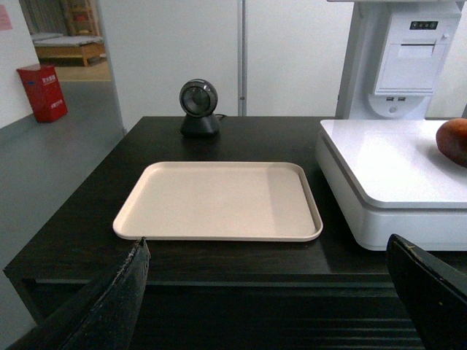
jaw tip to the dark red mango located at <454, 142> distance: 42.2 cm
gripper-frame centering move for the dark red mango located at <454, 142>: right: 28.6 cm, then down: 8.9 cm
